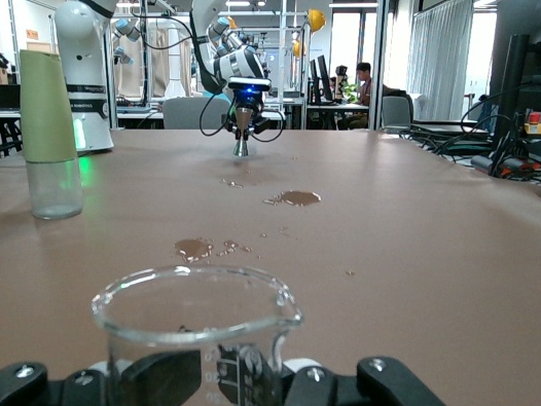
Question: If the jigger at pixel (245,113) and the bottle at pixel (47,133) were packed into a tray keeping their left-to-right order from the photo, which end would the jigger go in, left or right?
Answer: Right.

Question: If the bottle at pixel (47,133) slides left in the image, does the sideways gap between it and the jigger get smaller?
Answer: No.

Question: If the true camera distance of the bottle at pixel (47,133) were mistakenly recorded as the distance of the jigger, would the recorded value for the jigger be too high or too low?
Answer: Too low.

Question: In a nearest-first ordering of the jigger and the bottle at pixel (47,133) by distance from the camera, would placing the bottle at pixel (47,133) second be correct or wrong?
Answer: Wrong.

